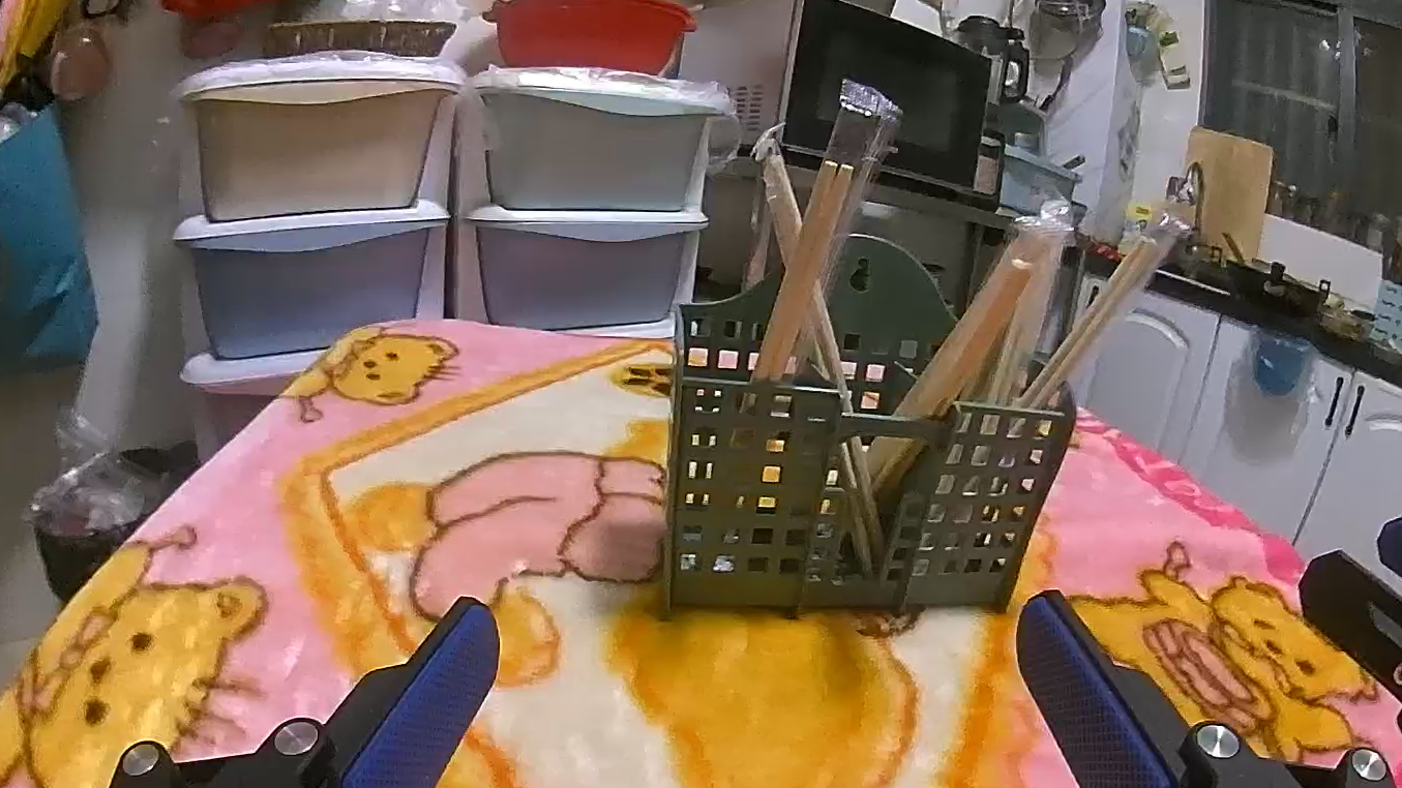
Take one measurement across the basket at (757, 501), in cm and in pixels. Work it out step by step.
True size ~ 17.4 cm
Edge pixels: (864, 608), (879, 239)
Apparent size = sqrt((879 - 864)**2 + (608 - 239)**2) = 369 px
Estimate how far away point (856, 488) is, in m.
0.266
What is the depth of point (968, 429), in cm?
25.5
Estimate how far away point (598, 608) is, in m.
0.263
